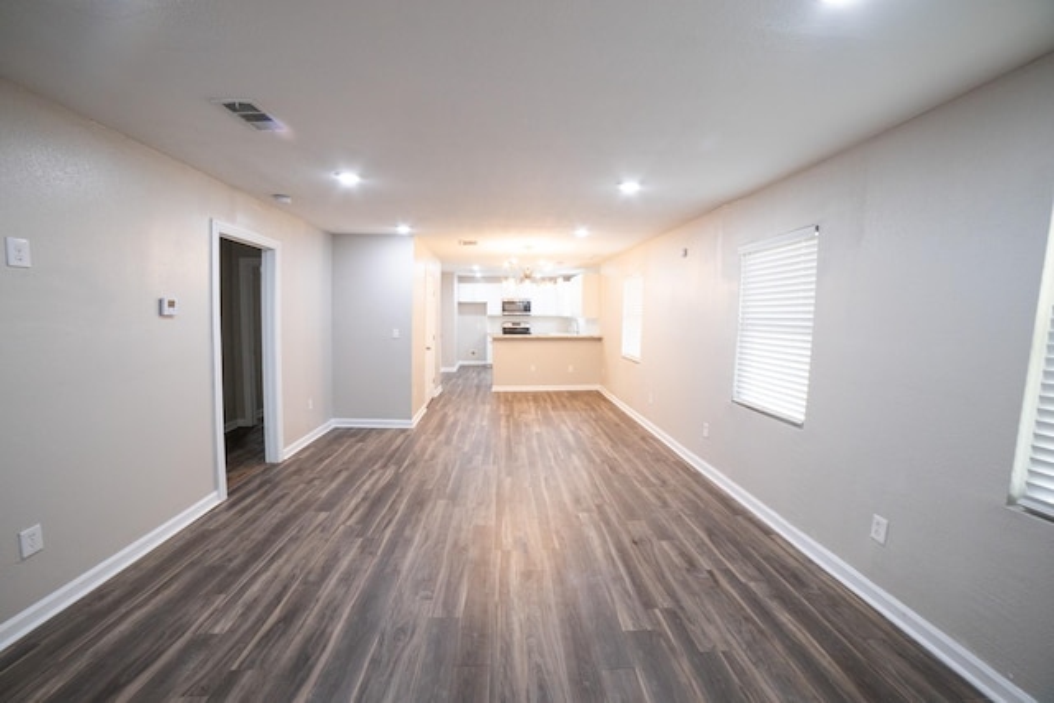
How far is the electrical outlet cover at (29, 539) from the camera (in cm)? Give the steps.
Opposite edges: (39, 523), (22, 559)
Physical size ~ 17.9 cm
Size in the image = sqrt((39 - 22)**2 + (559 - 523)**2) = 40 px
Focal length ~ 410 px
Depth = focal length * physical size / size in the image = 410 * 17.9 / 40 = 183.5 cm
